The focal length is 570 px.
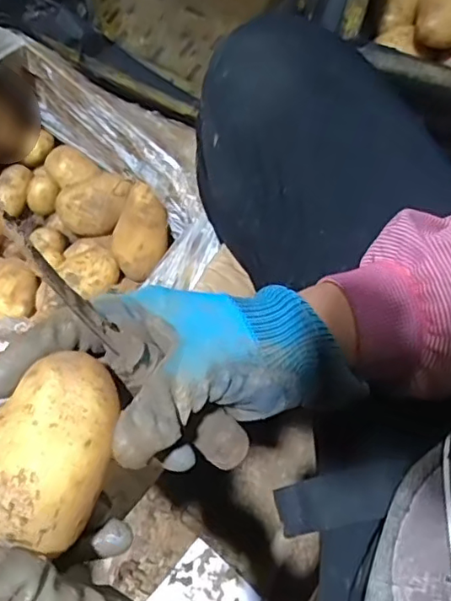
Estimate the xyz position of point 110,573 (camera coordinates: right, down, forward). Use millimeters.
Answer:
(-143, 336, 701)

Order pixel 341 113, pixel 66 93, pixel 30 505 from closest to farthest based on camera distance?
pixel 30 505, pixel 341 113, pixel 66 93

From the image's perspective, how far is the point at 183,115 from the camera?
0.692 m

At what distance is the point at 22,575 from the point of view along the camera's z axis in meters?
0.204

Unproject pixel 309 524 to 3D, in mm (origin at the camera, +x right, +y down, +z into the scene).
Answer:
(54, 146, 376)

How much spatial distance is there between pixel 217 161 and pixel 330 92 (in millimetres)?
94

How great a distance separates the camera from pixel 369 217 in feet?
1.231

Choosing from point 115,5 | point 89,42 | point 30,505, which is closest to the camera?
point 30,505

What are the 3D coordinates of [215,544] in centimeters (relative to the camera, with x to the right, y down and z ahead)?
(-1.4, 30.0, 70.8)

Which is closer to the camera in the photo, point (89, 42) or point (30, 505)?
point (30, 505)

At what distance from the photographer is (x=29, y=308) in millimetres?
649

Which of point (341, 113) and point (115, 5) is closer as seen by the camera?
point (341, 113)

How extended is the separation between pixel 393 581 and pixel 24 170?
633 mm

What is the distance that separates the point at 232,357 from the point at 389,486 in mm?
158

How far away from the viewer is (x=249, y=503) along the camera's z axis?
2.385 feet

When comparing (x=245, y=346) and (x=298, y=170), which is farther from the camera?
(x=298, y=170)

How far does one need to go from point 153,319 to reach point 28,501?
0.102 m

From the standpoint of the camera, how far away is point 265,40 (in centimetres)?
38.2

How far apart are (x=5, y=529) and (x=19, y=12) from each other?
0.705 meters

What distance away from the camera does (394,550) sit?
0.320 m

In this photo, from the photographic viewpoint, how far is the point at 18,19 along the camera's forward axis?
72.5 centimetres

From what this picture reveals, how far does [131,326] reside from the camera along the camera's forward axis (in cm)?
28.1

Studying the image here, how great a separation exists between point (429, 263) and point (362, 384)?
0.244 ft
